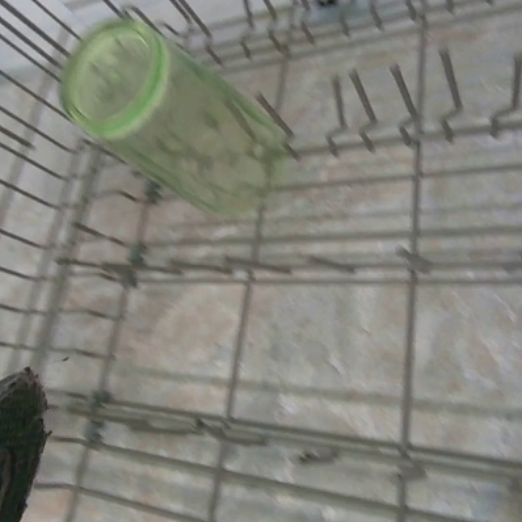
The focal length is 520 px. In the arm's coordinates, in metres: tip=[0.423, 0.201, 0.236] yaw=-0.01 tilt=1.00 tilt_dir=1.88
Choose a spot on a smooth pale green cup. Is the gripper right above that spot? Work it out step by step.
Smooth pale green cup: pixel (169, 133)
Spot straight below the gripper: (474, 450)
Gap right in the picture ≈ -0.102 m
Gap up in the picture ≈ 0.142 m
Picture right, in the arm's axes = (cos(yaw), sin(yaw)) = (cos(-0.01), sin(-0.01)) = (1.000, -0.010)
Picture up, in the arm's axes = (-sin(yaw), cos(yaw)) = (0.010, 1.000)
Move = gap right * picture right + gap up * picture up = -0.102 * (1.000, -0.010) + 0.142 * (0.010, 1.000) = (-0.101, 0.143) m
Goal = tip + move = (0.423, 0.201) + (-0.101, 0.143) = (0.322, 0.344) m
Length of the move = sqrt((-0.101)^2 + 0.143^2) = 0.175 m
Lined up (within 0.02 m)? 0.175 >= 0.02, so no
